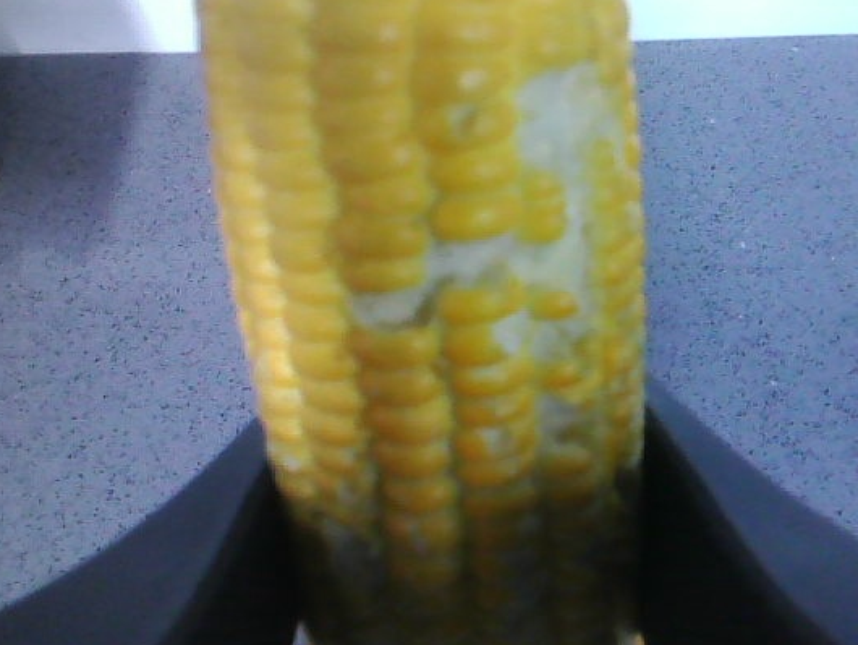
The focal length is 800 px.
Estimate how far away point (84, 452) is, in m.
0.44
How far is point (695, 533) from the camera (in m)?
0.08
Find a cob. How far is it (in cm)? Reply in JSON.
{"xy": [415, 42], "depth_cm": 7.2}
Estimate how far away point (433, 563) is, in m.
0.09
